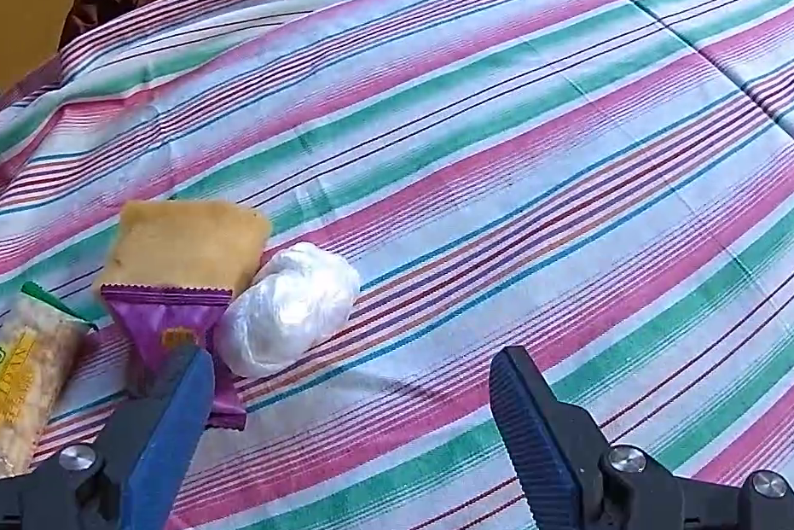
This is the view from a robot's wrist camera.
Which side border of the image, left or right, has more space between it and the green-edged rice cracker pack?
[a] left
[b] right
[b]
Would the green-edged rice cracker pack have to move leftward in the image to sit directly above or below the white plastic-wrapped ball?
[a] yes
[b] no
[b]
